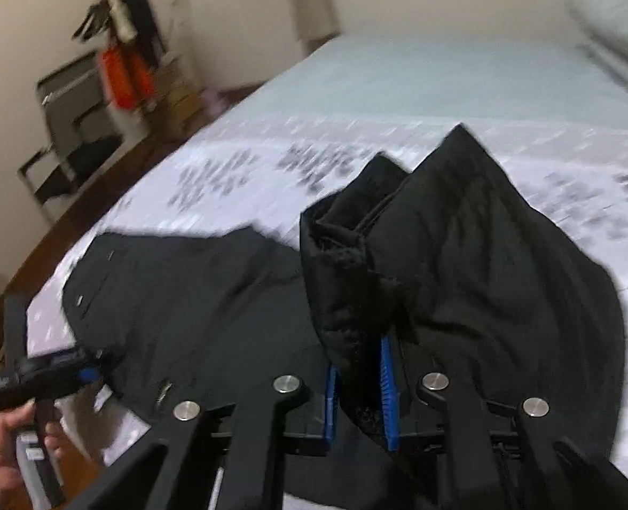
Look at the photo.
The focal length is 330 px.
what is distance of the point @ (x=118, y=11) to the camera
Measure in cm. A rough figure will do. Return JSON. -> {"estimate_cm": 128}
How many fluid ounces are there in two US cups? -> There are 16 US fluid ounces in two US cups.
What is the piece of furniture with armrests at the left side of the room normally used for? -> Sitting on
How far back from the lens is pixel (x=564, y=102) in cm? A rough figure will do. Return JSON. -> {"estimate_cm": 54}
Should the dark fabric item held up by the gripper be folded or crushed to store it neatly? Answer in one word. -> Folded
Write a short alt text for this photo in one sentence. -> A gripper with blue pads holds up part of a black garment over a bed with a patterned cover.
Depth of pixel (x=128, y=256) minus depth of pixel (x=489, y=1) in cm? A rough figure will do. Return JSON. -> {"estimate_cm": -78}
